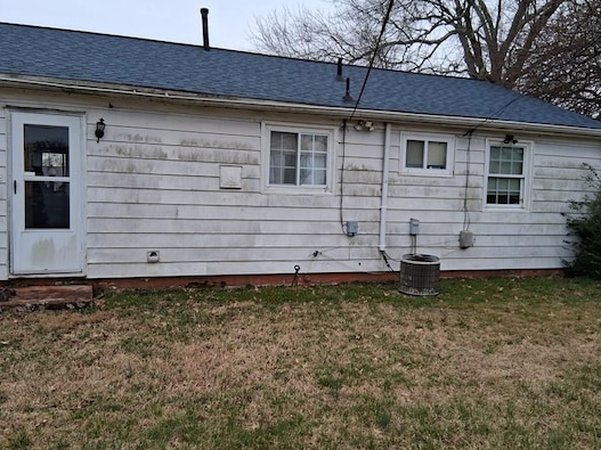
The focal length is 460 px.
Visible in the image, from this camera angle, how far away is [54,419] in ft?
8.75

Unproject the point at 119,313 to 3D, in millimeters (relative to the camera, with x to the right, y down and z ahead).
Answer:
(-1987, 976, 5023)

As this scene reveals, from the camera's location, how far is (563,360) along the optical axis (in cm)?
387

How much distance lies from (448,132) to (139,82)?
179 inches

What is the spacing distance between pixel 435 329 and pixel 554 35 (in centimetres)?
917

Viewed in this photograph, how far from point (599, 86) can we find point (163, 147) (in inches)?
403

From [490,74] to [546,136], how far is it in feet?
31.2

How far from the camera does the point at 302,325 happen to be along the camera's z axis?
4.78 m

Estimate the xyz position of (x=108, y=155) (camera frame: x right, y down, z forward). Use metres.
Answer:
(-2.41, -0.87, 5.82)

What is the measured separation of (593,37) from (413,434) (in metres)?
10.5

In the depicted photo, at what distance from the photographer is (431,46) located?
17.0m

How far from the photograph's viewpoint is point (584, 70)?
1067 centimetres

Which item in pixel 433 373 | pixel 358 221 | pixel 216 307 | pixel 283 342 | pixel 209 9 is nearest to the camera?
pixel 433 373

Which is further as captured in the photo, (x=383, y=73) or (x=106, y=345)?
(x=383, y=73)

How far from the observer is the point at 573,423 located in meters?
2.76

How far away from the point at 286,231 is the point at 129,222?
2126mm

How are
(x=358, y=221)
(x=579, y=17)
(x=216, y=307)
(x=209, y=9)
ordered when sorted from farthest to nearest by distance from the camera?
(x=579, y=17)
(x=209, y=9)
(x=358, y=221)
(x=216, y=307)

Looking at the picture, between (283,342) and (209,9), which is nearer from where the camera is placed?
(283,342)

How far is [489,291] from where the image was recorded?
6688 mm

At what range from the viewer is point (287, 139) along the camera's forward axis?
664cm

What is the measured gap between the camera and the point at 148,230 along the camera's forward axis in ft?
19.8

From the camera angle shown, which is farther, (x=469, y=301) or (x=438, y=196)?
(x=438, y=196)

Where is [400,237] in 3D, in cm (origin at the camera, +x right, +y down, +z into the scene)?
(154, 20, 717)
